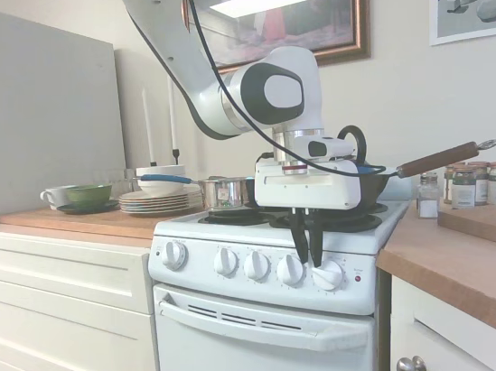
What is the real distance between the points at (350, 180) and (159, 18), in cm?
34.1
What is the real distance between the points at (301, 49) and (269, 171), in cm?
20.3
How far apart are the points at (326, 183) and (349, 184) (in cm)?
3.7
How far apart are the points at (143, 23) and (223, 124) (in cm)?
16.8
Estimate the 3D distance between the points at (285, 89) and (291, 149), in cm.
9.6
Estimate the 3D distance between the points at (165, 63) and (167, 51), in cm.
2.0
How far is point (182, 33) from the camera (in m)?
0.521
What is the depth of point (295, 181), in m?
0.590
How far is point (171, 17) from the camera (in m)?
0.488
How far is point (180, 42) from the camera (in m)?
0.519
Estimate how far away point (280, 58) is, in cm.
52.6
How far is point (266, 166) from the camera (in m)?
0.627
